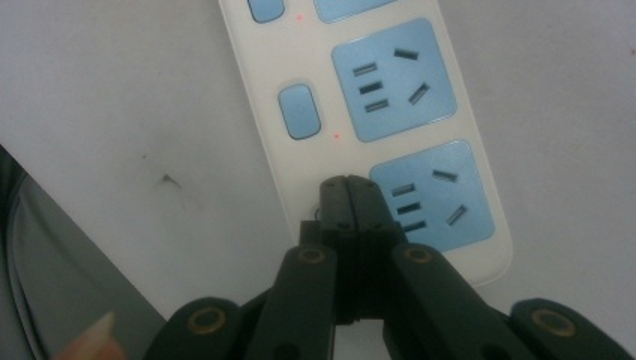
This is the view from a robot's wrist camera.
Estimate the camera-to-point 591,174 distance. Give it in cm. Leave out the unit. 13.2
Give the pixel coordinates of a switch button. 299,111
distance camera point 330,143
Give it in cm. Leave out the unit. 10.9
